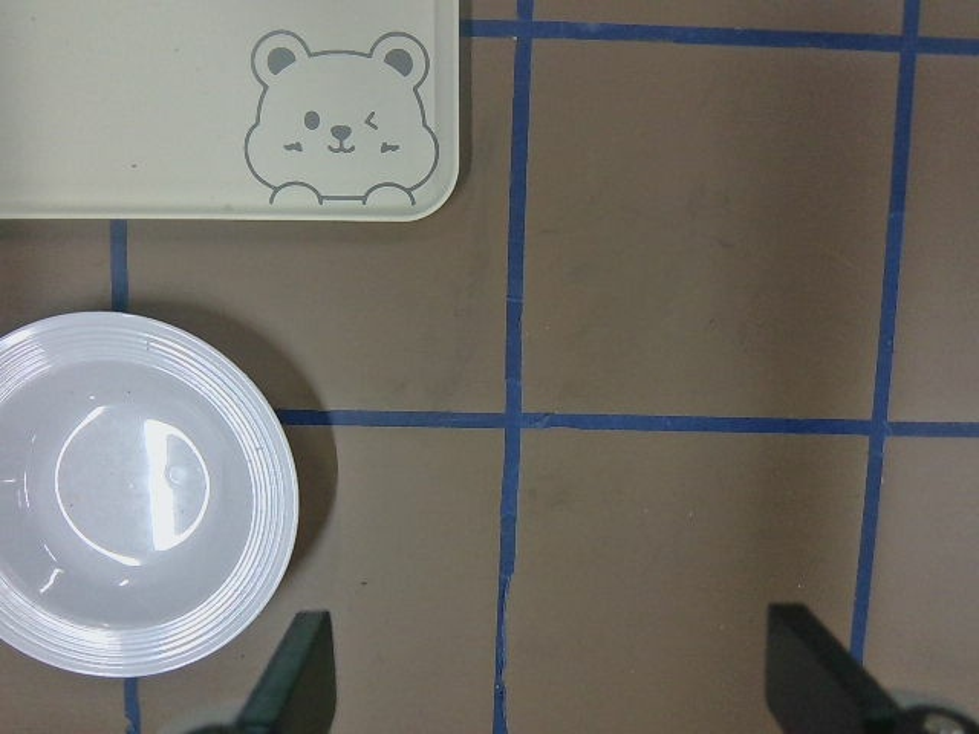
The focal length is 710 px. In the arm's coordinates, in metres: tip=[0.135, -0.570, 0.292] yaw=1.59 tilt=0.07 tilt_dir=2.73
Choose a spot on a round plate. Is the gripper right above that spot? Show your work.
Round plate: pixel (150, 497)
Spot straight below the gripper: (500, 433)
Gap right in the image ≈ -0.222 m
Gap up in the image ≈ -0.033 m
Image right, in the arm's axes = (cos(yaw), sin(yaw)) = (cos(1.59), sin(1.59)) = (-0.019, 1.000)
Image up, in the arm's axes = (-sin(yaw), cos(yaw)) = (-1.000, -0.019)
Move = gap right × image right + gap up × image up = -0.222 × (-0.019, 1.000) + (-0.033) × (-1.000, -0.019) = (0.037, -0.221) m
Target = tip + move = (0.135, -0.570) + (0.037, -0.221) = (0.172, -0.791) m
Length of the move = √(0.037² + (-0.221)²) = 0.224 m
Lined up (within 0.02 m)? 0.224 ≥ 0.02, so no
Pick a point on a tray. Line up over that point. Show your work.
Tray: pixel (175, 107)
Spot straight below the gripper: (500, 433)
Gap right in the image ≈ -0.189 m
Gap up in the image ≈ 0.205 m
Image right, in the arm's axes = (cos(yaw), sin(yaw)) = (cos(1.59), sin(1.59)) = (-0.019, 1.000)
Image up, in the arm's axes = (-sin(yaw), cos(yaw)) = (-1.000, -0.019)
Move = gap right × image right + gap up × image up = -0.189 × (-0.019, 1.000) + 0.205 × (-1.000, -0.019) = (-0.201, -0.193) m
Target = tip + move = (0.135, -0.570) + (-0.201, -0.193) = (-0.066, -0.763) m
Length of the move = √((-0.201)² + (-0.193)²) = 0.279 m
Lined up to begin with (within 0.02 m)? 0.279 ≥ 0.02, so no
